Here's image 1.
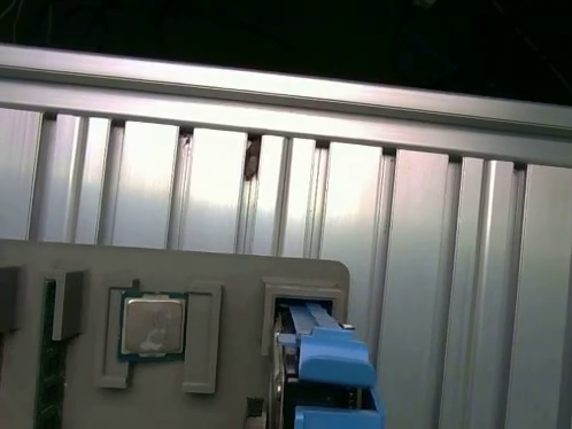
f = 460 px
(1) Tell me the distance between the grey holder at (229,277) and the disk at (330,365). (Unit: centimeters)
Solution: 15.3 centimeters
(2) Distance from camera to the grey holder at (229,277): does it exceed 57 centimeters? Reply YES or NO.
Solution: NO
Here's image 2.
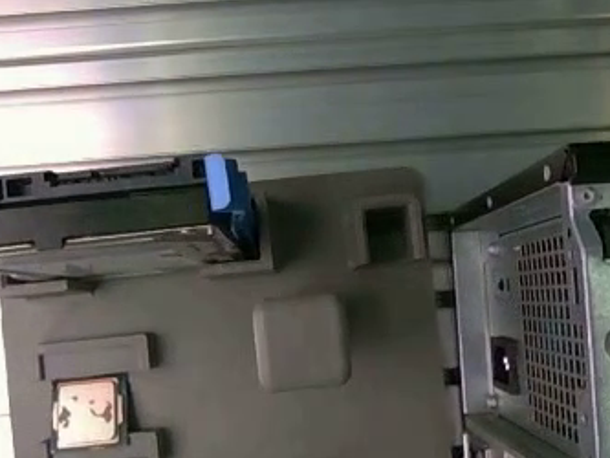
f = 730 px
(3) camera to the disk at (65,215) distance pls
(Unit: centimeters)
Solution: 21.9 centimeters
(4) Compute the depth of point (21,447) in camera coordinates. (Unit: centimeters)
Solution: 35.6 centimeters
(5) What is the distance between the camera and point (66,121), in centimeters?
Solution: 38.0 centimeters
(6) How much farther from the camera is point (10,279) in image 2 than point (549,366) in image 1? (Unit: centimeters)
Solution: 6.2 centimeters
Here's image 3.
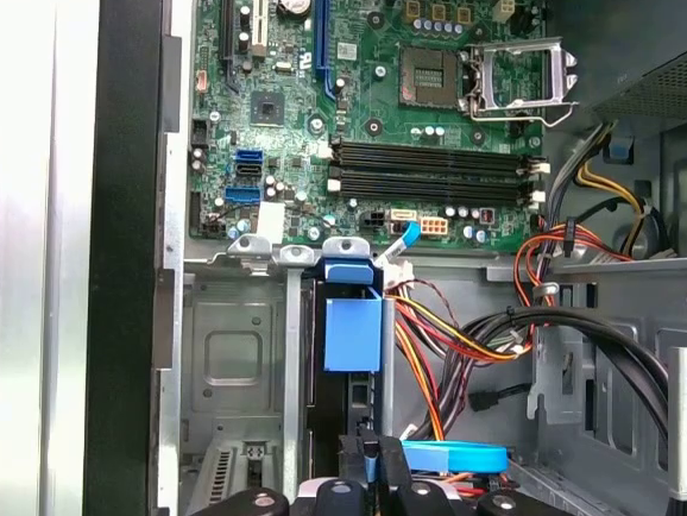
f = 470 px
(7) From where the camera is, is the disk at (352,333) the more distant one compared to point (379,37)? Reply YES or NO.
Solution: NO
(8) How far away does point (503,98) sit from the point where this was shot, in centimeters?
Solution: 33.6 centimeters
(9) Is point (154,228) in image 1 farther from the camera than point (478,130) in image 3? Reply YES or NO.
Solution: NO
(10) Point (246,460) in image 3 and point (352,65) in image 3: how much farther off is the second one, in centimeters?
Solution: 5.0 centimeters
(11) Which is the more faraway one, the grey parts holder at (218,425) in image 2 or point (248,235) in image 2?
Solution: the grey parts holder at (218,425) in image 2
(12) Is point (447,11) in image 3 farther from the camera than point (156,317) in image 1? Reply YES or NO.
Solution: YES
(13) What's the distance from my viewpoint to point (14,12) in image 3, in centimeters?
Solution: 30.4 centimeters
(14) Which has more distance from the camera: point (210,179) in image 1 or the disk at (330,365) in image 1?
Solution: point (210,179) in image 1
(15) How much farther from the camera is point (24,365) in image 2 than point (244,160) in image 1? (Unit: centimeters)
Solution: 9.1 centimeters
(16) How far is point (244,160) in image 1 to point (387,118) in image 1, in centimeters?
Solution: 8.9 centimeters
